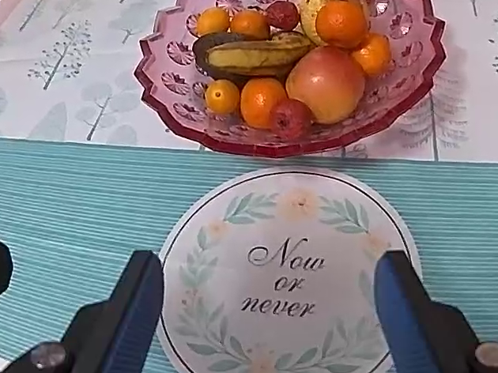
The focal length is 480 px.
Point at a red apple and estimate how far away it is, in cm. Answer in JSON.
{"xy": [326, 81], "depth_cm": 39.3}
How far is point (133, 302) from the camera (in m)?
0.095
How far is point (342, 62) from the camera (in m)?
0.399
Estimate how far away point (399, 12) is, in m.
0.452
